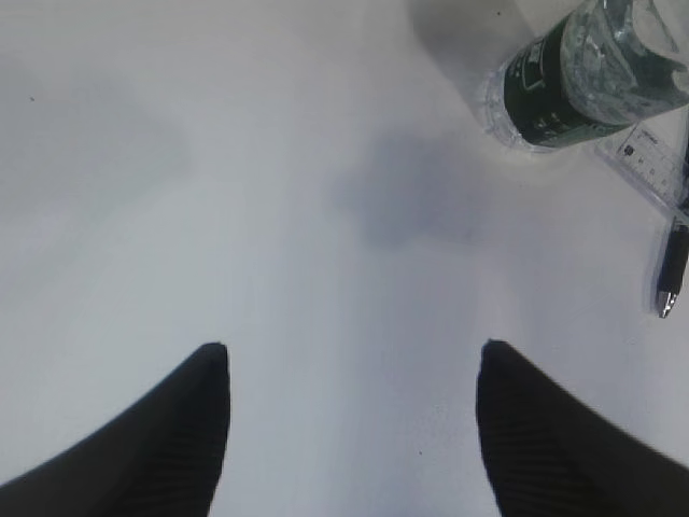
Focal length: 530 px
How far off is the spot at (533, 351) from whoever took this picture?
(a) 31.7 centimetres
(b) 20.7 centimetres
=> a
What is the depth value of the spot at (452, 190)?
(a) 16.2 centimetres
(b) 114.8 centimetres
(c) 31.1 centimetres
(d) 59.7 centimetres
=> c
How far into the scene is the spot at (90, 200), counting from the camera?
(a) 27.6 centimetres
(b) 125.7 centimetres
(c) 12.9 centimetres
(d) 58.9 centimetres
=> a
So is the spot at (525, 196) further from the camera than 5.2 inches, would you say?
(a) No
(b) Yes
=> b
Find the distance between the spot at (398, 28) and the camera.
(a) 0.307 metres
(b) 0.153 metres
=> a
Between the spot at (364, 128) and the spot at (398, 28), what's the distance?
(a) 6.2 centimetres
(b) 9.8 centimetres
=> a
